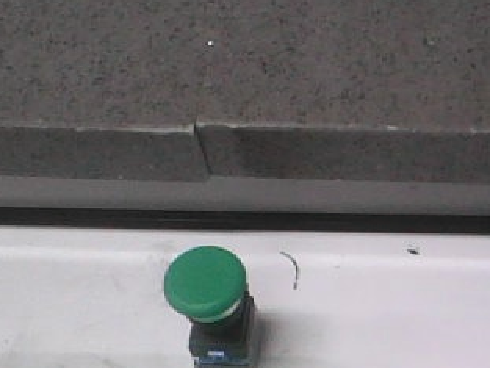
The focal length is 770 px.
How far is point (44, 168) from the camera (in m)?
0.404
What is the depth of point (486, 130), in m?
0.371
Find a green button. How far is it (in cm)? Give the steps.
Pixel: (205, 277)
Opposite edges: (165, 284), (245, 284)
Size in the image = 245 - 165 = 80 px
Real size ≈ 3.6 cm
Distance from the camera = focal length · real size / size in the image = 770 · 3.6 / 80 = 34.6 cm
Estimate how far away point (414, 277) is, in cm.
44.0
